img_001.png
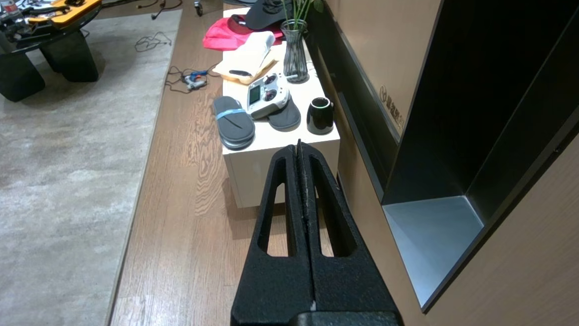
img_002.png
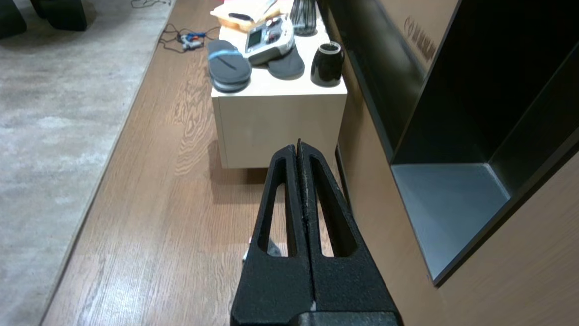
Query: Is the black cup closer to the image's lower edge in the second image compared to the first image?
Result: no
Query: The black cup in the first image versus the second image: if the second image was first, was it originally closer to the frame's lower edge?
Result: no
